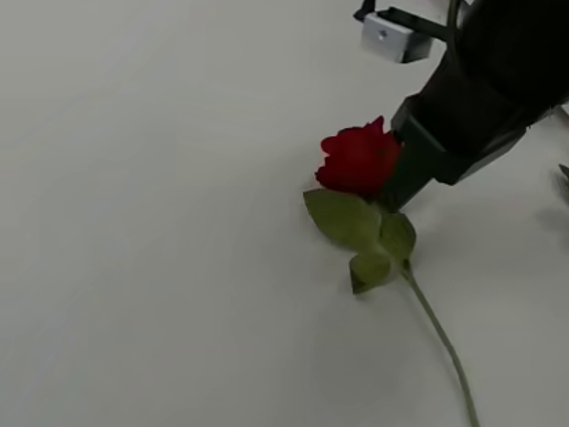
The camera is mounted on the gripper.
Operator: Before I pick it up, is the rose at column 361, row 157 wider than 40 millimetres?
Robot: Yes
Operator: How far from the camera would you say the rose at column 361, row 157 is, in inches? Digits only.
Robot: 17.0
